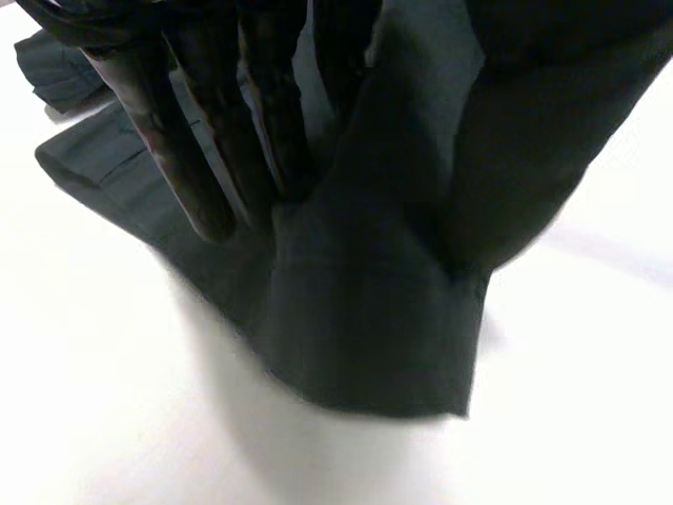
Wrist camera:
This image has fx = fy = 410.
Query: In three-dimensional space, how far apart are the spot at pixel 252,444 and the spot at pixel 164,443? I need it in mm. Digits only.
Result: 46
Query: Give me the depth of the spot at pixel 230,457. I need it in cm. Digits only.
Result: 19.9
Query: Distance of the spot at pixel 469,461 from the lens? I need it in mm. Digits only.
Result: 188
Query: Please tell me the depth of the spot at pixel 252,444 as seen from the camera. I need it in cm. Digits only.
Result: 20.0
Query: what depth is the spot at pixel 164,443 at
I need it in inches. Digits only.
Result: 8.1
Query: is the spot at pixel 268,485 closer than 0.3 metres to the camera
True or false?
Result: true
